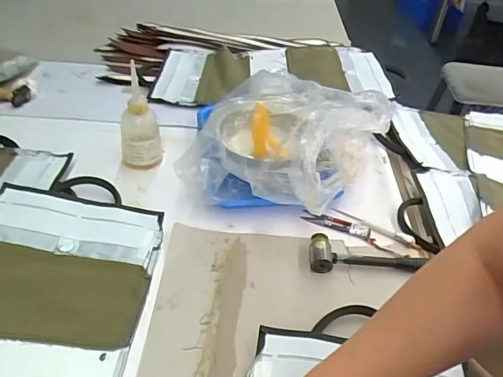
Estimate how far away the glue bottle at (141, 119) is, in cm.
71.5
